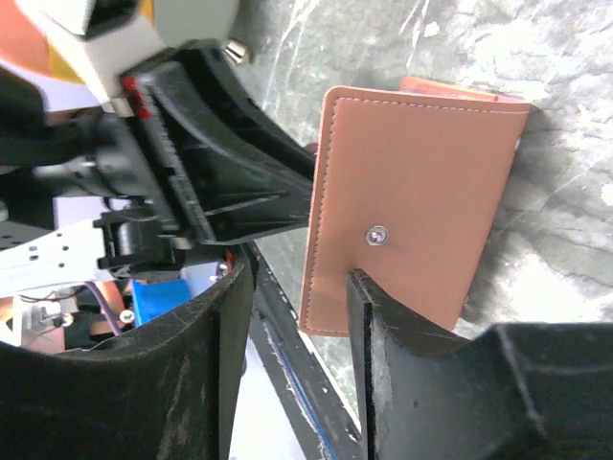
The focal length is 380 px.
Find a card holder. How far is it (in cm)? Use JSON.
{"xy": [414, 167], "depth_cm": 14.2}
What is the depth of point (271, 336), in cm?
41.1
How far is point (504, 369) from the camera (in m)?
0.03
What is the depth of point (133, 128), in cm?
18.5
